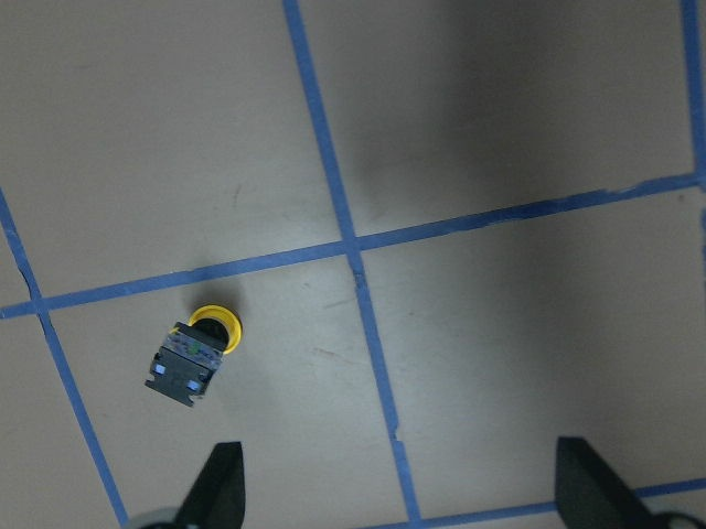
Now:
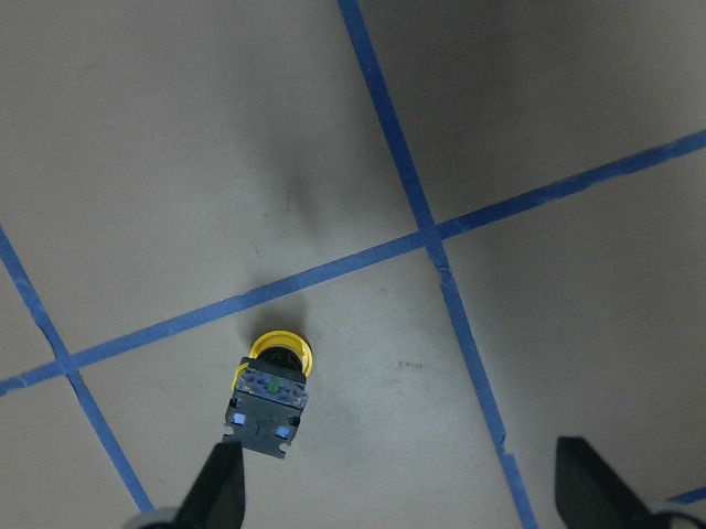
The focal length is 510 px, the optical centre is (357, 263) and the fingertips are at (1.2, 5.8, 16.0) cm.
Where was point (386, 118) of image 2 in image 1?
[324, 143]
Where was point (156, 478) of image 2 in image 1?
[100, 412]
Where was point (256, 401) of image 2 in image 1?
[175, 358]
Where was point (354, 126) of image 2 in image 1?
[296, 146]
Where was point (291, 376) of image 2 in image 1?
[212, 343]
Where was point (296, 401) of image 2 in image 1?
[209, 363]
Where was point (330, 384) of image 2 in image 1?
[254, 357]
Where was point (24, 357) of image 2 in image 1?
[6, 295]
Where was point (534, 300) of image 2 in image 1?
[433, 313]
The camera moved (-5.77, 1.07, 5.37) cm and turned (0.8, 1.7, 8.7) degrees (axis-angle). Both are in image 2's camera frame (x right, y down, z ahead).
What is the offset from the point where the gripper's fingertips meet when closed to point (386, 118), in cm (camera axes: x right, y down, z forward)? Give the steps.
Same point in image 1: (324, 143)
Lens distortion: small
Corrected for the turn = (324, 143) rotated by (-0.8, -1.7, -8.7) degrees = (292, 158)
Disparity in x = 292 - 386 = -94 px
Pixels from centre = 292 - 357 = -65 px
Depth = (focal length * move right - pixels from centre * move ahead) / disparity = (510 * (-5.77) - (-65) * 5.37) / (-94) = (-2942.7 - (-349.05)) / (-94) = -2593.65 / (-94) = 27.6 cm
Right of the camera = (x - centre x) * depth / focal length = (386 - 357) * 27.6 / 510 = 1.6 cm
Down from the camera = (y - centre y) * depth / focal length = (118 - 263) * 27.6 / 510 = -7.8 cm
Offset = (right, down, depth) - fingertips = (1.6, -7.8, 27.6) - (1.2, 5.8, 16.0) = (0.4, -13.6, 11.6) cm
Would the fingertips close on that exact spot? no
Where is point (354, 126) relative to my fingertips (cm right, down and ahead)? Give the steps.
Same point in image 1: (296, 146)
Lens distortion: small
Corrected for the turn = (296, 146) rotated by (-0.8, -1.7, -8.7) degrees = (264, 165)
Disparity in x = 264 - 354 = -90 px
Pixels from centre = 264 - 357 = -93 px
Depth = (focal length * move right - pixels from centre * move ahead) / disparity = (510 * (-5.77) - (-93) * 5.37) / (-90) = (-2942.7 - (-499.41)) / (-90) = -2443.29 / (-90) = 27.1 cm
Right of the camera = (x - centre x) * depth / focal length = (354 - 357) * 27.1 / 510 = -0.2 cm
Down from the camera = (y - centre y) * depth / focal length = (126 - 263) * 27.1 / 510 = -7.3 cm
Offset = (right, down, depth) - fingertips = (-0.2, -7.3, 27.1) - (1.2, 5.8, 16.0) = (-1.4, -13.1, 11.1) cm
Would the fingertips close on that exact spot? no
